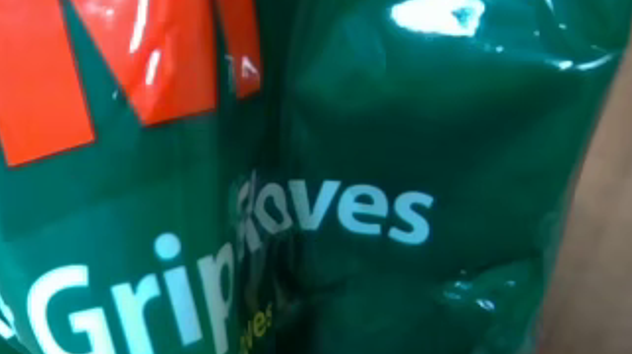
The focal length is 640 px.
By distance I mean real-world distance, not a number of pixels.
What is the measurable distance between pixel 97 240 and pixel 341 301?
0.122 feet

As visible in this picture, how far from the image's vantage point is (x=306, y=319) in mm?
84

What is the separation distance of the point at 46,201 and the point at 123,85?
13 mm

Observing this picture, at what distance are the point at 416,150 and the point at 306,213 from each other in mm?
14

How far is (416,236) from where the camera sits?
0.262 feet

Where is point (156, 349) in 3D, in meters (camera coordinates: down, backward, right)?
(0.016, -0.058, -0.015)

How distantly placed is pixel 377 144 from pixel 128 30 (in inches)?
1.23

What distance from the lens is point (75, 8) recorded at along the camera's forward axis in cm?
5.5

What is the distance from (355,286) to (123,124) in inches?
1.54

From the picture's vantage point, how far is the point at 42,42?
0.055 m

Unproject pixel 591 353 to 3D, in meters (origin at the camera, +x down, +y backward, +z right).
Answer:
(0.053, -0.206, 0.081)

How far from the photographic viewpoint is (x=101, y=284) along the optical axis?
0.185 feet

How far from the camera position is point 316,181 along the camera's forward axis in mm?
76

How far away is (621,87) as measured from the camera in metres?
0.202

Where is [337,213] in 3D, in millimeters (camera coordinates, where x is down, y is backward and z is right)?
(4, -78, 2)

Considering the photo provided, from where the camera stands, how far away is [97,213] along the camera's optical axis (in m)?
0.056

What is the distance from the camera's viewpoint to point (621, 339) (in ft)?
0.659

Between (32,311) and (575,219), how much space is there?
0.609ft
